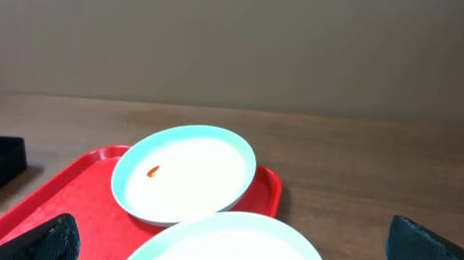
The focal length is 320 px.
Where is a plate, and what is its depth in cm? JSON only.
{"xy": [236, 251], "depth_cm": 30.2}
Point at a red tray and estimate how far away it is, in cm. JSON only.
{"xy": [75, 193], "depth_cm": 41.7}
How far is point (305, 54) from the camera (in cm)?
57.8
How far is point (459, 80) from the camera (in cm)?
53.0
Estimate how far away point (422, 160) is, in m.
0.461
